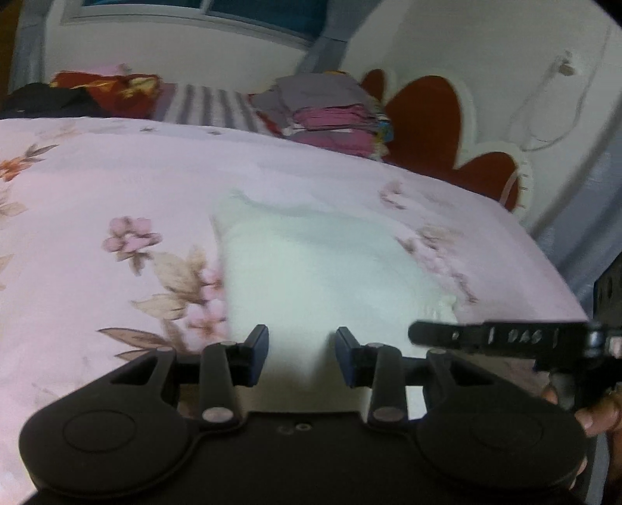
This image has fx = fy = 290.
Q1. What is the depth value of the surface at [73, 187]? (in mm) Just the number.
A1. 212

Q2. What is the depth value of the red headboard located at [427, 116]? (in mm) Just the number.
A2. 1215

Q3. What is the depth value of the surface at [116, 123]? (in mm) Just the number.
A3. 323

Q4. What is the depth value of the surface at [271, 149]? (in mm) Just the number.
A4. 414

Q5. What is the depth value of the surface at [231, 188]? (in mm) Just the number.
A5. 308

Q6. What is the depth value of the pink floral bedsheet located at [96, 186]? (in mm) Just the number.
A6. 227

